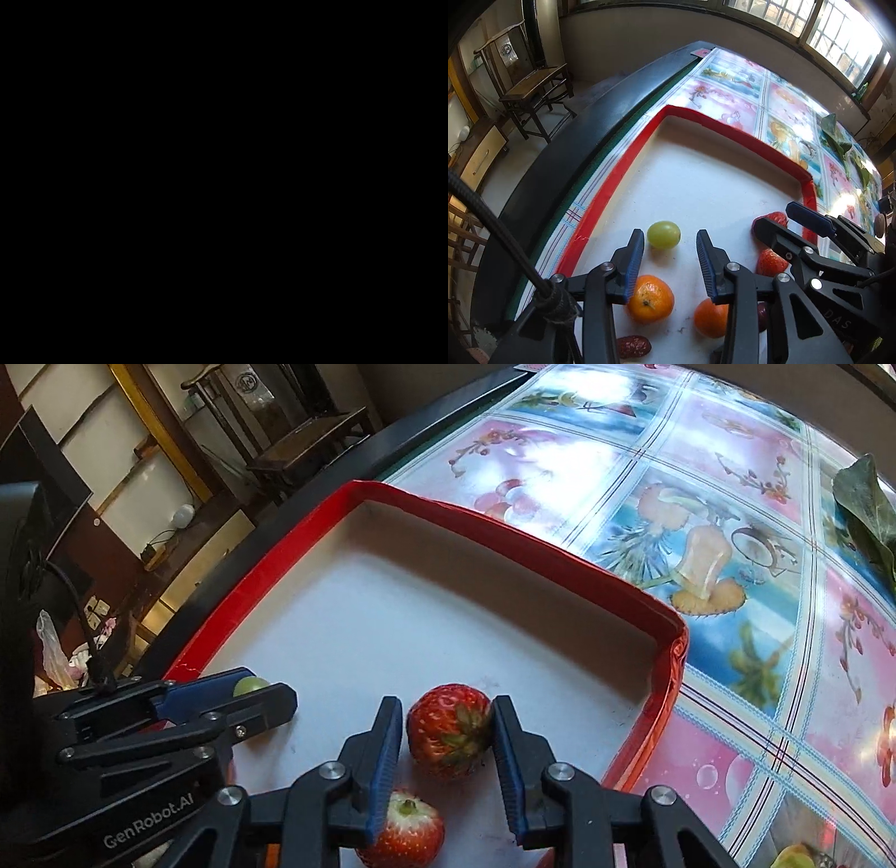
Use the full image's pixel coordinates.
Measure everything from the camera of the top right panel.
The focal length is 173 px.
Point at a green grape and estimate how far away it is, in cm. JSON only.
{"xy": [663, 234], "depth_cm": 12.0}
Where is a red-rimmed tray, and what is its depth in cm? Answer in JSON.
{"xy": [604, 196], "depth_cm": 12.7}
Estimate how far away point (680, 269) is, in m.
0.13
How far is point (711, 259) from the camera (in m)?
0.09
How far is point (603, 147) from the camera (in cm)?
17.3
